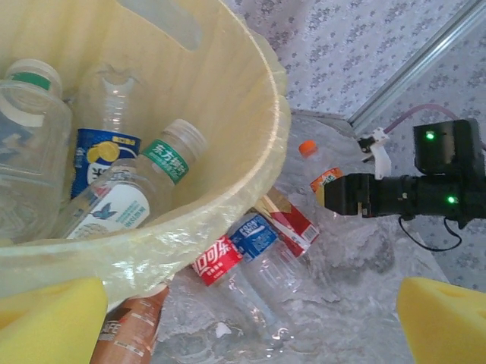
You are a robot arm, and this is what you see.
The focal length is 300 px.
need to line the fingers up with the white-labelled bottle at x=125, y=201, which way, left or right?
left
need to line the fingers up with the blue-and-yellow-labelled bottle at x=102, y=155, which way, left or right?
left
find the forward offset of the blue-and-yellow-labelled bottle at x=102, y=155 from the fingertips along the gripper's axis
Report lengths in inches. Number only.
6.8
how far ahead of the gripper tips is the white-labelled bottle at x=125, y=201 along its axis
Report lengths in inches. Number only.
4.7
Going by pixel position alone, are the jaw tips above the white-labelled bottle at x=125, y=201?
no
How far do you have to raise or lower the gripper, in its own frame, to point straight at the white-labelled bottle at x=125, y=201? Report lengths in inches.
down 1.3
